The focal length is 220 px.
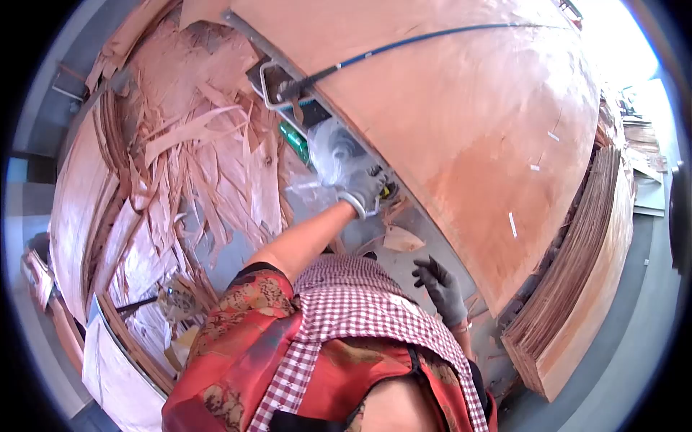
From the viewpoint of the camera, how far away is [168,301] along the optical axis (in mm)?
1075

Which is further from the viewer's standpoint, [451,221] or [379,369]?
[451,221]

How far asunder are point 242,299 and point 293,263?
0.11 metres

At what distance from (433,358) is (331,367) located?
0.12 metres

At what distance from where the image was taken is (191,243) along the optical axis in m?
1.23

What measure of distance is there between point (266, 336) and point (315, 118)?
1.962 ft

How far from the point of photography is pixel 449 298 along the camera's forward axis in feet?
1.13

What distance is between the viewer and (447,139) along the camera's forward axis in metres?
0.47

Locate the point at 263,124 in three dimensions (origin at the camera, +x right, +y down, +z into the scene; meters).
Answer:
(-0.501, -0.555, 1.169)

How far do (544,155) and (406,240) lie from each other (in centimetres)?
92.1

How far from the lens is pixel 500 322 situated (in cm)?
137.7

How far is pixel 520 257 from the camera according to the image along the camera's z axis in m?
0.50

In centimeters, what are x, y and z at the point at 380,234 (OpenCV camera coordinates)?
(18.5, 9.4, 128.9)

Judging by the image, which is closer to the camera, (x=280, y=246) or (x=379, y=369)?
(x=379, y=369)

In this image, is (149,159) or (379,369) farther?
(149,159)

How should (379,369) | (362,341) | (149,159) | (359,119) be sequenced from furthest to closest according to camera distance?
(149,159)
(359,119)
(362,341)
(379,369)

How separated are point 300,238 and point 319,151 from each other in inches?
13.50

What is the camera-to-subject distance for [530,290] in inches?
54.80

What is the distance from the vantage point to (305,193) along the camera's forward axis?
25.44 inches

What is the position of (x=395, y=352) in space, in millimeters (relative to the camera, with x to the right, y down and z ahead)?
(48, 137, 193)

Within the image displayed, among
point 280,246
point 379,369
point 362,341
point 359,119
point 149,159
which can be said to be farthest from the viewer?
point 149,159

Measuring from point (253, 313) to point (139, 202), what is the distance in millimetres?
1820

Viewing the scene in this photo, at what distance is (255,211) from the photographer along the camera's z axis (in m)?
1.23
